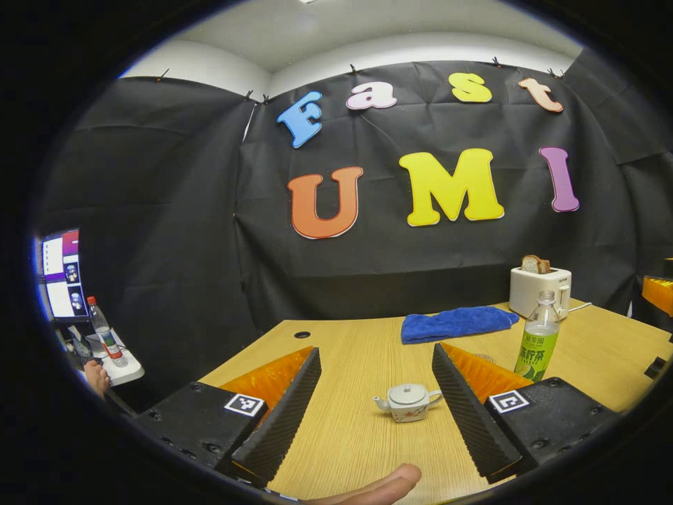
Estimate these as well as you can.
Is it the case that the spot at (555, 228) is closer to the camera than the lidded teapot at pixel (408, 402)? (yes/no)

No.

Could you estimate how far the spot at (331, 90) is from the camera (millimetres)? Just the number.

862

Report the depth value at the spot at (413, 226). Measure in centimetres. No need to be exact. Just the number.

69

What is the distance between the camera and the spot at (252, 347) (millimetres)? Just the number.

543

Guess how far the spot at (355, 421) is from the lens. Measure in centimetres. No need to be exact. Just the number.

24

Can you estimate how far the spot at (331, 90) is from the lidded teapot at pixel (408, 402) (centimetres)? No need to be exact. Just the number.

134

